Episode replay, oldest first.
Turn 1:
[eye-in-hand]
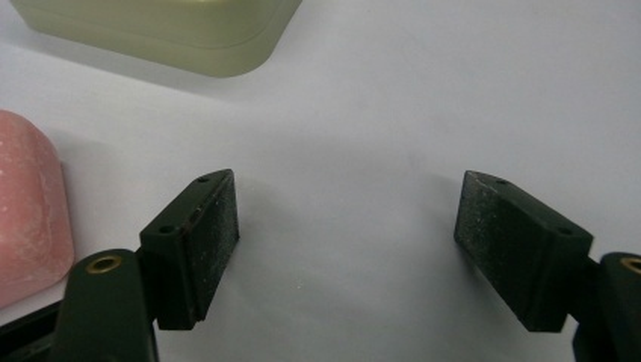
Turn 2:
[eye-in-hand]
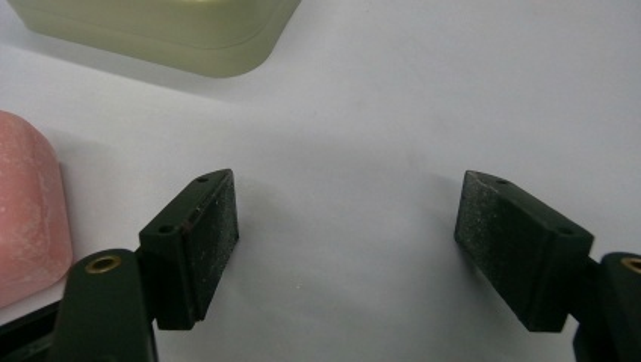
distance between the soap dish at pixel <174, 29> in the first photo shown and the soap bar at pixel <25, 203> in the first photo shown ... 7.5 centimeters.
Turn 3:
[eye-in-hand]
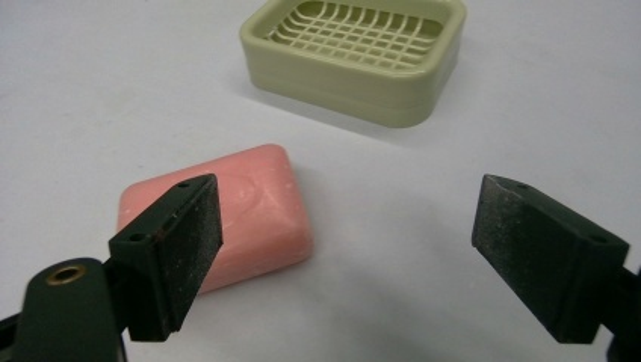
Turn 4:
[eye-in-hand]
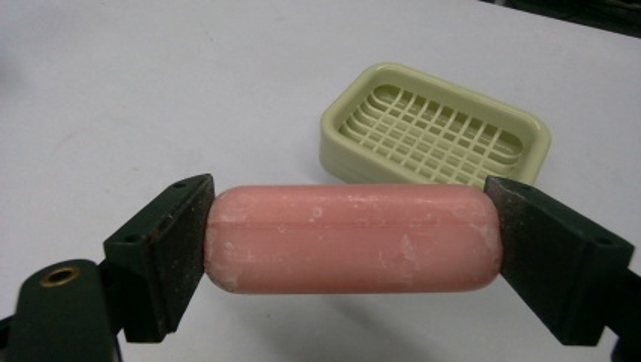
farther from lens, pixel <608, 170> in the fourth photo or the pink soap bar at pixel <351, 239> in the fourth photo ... Pixel <608, 170> in the fourth photo.
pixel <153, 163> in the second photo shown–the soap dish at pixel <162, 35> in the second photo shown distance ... 5.0 centimeters.
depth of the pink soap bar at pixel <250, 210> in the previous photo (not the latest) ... 13.0 centimeters.
